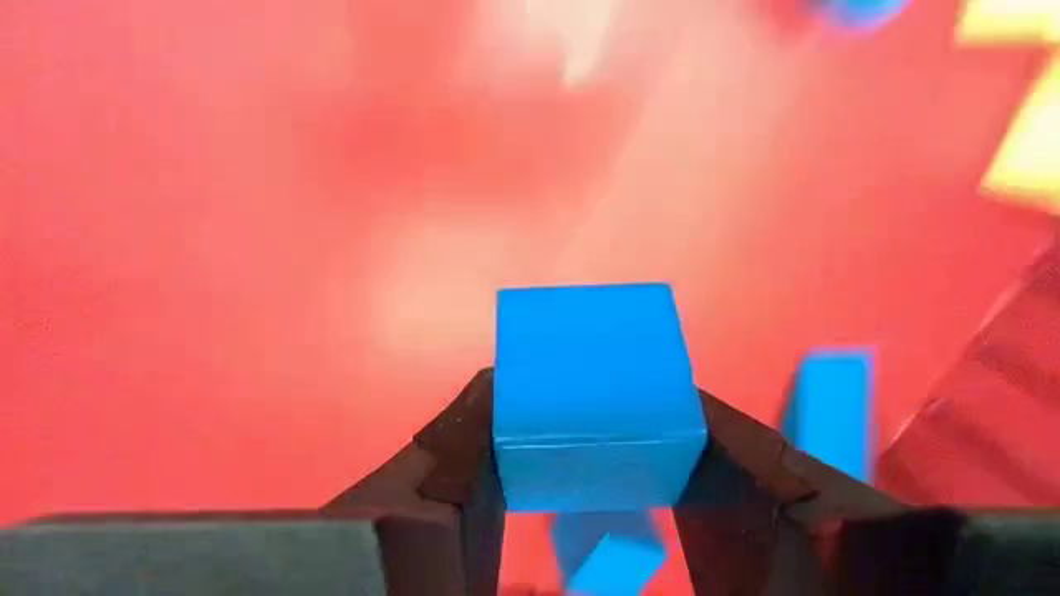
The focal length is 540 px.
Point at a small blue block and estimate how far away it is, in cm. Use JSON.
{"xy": [608, 545], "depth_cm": 19.2}
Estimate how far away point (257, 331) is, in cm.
16.6
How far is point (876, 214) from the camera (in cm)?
18.6
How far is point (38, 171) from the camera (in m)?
0.136
